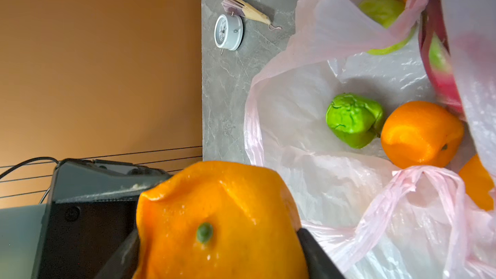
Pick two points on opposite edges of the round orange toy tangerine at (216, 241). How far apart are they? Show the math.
Actual span ≈ 5.5 cm
Edge pixels: (140, 241), (298, 241)
Span in the image = 298 - 140 = 158 px
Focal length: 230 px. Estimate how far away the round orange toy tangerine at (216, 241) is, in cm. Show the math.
Distance from the camera = focal length × actual span / span in the image = 230 × 5.5 / 158 = 8.0 cm
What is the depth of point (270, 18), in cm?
51.8
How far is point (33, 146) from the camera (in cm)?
63.1
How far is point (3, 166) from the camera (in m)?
0.601
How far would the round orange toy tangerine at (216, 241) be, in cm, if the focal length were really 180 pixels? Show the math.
Distance from the camera = focal length × actual span / span in the image = 180 × 5.5 / 158 = 6.3 cm
